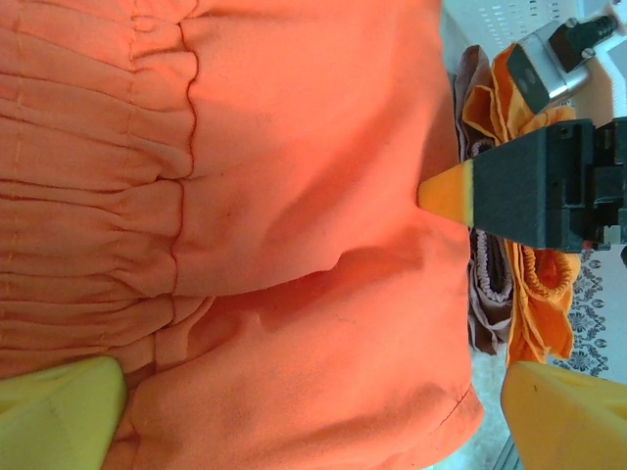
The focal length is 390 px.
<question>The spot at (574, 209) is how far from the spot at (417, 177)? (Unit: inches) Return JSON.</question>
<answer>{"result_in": 3.2}</answer>
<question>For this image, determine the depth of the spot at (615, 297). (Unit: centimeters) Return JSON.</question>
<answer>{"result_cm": 56.2}</answer>
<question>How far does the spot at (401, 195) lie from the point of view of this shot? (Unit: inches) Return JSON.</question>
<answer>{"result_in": 8.3}</answer>
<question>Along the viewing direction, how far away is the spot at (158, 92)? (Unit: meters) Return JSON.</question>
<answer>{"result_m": 0.121}</answer>
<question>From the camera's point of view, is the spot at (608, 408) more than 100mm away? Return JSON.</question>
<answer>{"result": false}</answer>
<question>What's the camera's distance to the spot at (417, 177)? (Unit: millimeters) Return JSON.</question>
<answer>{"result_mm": 226}</answer>
